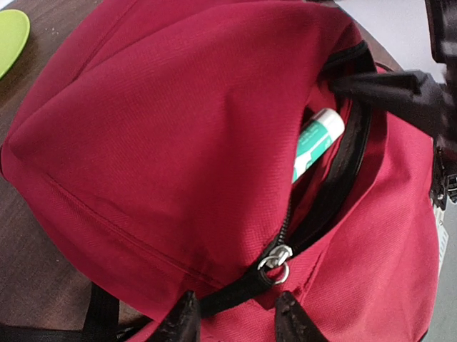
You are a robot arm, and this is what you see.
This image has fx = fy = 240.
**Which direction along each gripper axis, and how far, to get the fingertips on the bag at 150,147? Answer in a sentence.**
The gripper should go 3.7 cm to the left, 5.8 cm up and 3.0 cm forward.

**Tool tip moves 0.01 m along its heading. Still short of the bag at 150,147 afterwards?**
yes

